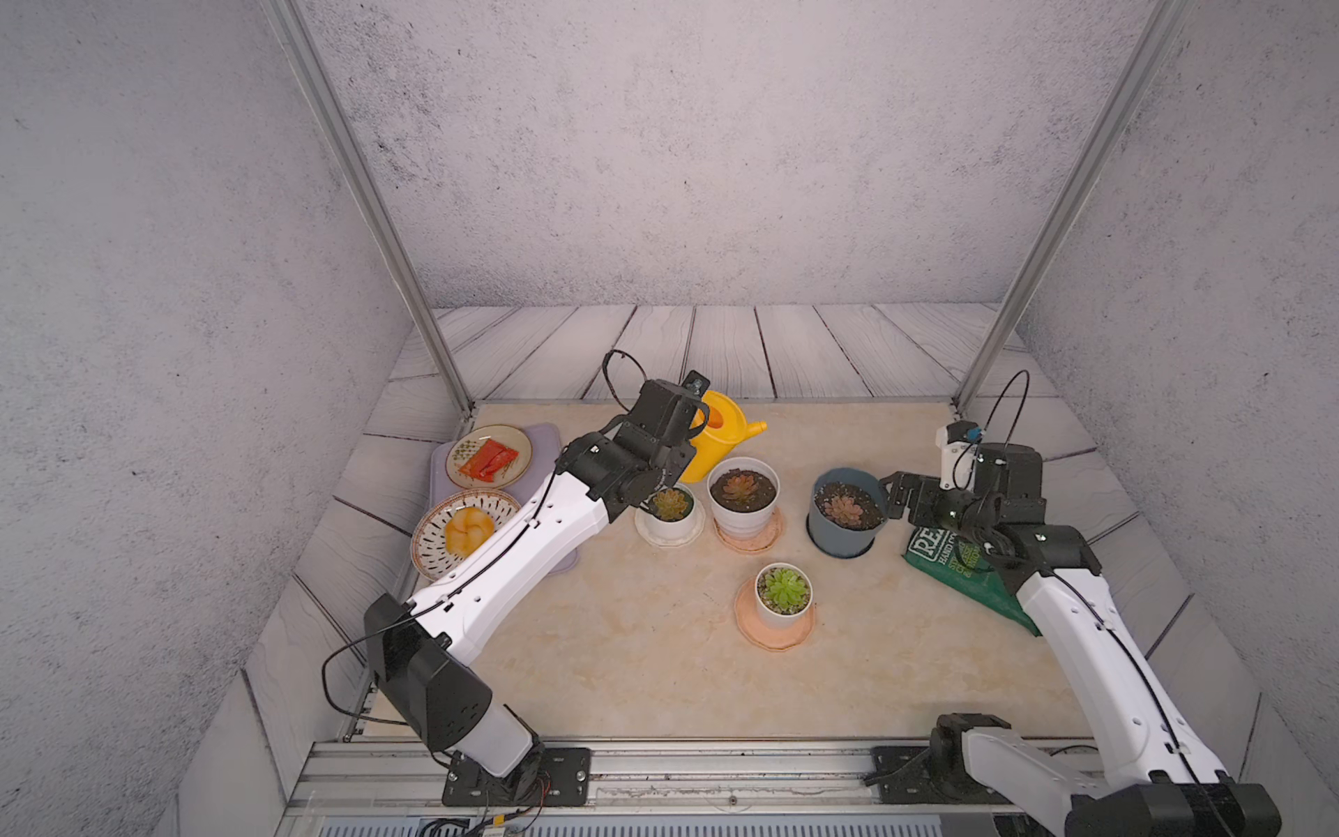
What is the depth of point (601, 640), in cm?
88.0
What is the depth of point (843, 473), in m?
0.958
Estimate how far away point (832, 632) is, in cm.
88.7
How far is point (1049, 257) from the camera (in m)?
0.966
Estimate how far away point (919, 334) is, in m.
1.130
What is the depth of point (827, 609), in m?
0.912
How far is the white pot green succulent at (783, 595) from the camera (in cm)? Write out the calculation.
Physical size ≈ 9.3 cm
Edges: (754, 595), (812, 595)
Size in pixels = 812 − 754 = 58 px
Focal length ≈ 530 px
Depth = focal length × physical size / size in pixels = 530 × 9.3 / 58 = 85.0 cm
